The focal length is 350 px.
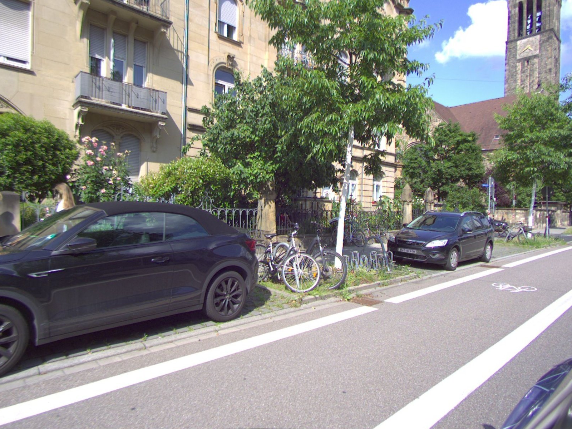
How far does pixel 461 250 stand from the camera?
1000cm

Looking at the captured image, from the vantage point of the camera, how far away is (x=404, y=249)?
9924 millimetres

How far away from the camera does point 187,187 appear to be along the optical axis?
9143 mm

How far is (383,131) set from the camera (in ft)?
20.8

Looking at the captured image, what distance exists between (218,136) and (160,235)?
5565mm

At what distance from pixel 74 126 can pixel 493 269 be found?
1413 cm

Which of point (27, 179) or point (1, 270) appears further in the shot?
point (27, 179)

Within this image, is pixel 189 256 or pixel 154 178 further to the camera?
pixel 154 178

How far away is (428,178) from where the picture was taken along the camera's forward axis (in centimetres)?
4804

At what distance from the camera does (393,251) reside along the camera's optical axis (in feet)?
28.3

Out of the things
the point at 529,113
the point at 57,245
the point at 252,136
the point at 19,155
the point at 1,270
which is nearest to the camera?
the point at 1,270

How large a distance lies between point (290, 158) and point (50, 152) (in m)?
6.22

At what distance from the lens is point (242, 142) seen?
35.1 feet

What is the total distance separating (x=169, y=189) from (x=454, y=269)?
786 centimetres

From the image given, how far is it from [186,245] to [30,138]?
21.9 ft

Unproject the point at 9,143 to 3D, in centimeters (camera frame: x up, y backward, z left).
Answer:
(159, -775, 641)

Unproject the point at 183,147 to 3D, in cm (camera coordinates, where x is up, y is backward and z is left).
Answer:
(233, -1257, 370)

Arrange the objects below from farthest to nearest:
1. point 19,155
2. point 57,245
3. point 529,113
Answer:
point 529,113
point 19,155
point 57,245

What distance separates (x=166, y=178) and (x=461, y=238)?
26.7 ft

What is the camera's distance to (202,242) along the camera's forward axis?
436 cm

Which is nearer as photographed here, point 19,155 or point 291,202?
point 19,155

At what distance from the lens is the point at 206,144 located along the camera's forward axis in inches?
399

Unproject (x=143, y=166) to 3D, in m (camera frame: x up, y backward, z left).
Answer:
(1.86, -13.95, 5.79)
